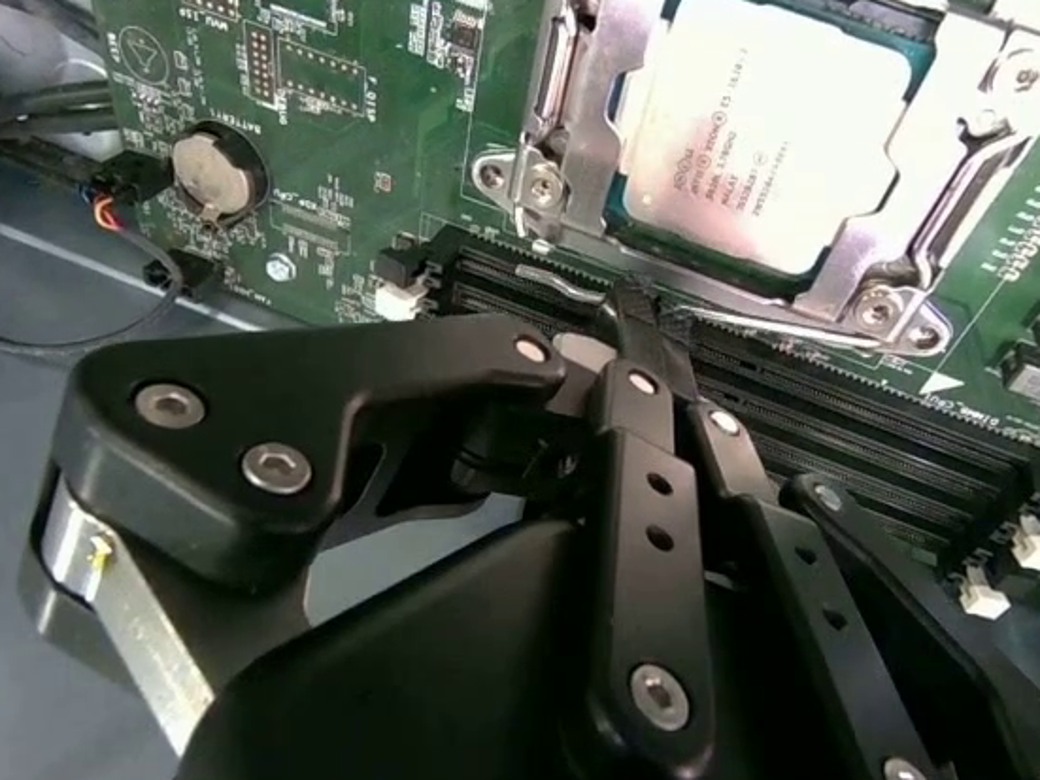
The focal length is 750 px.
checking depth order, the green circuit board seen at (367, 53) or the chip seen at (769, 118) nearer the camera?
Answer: chip
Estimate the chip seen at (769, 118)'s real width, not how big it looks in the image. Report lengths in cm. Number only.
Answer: 4.8
